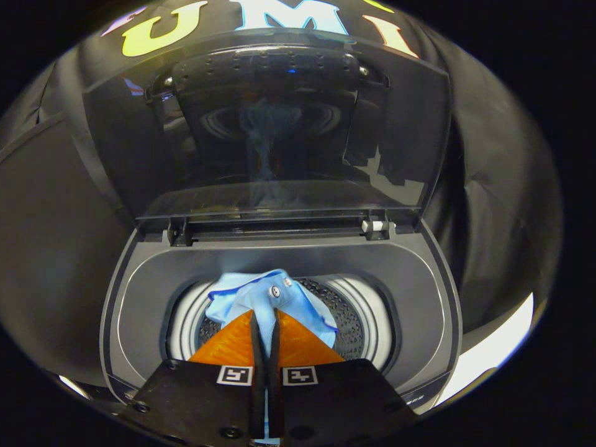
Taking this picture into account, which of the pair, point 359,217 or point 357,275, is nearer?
point 359,217

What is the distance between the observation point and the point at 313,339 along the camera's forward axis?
0.094 meters

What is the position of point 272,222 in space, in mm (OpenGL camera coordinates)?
(-26, 1, -209)

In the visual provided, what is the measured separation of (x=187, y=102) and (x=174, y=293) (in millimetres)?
236

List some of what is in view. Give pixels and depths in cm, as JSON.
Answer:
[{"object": "dark grey top-loading washing machine", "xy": [127, 297], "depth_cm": 13.7}]

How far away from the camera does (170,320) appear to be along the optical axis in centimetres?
18.2

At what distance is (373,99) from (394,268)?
0.637ft

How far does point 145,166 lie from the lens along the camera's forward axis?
145mm

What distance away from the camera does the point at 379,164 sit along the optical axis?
17.5 centimetres

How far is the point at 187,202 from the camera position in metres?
0.182

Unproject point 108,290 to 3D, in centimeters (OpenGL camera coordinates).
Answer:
(-18.7, -7.6, -12.6)

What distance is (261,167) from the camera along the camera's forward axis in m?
0.170

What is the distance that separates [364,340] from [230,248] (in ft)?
0.623

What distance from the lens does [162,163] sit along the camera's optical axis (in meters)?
0.148

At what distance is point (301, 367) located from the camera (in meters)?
0.063

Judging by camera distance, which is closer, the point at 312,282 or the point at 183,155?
the point at 183,155

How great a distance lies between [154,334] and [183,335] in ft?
0.117

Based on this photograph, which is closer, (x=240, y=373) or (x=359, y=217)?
(x=240, y=373)
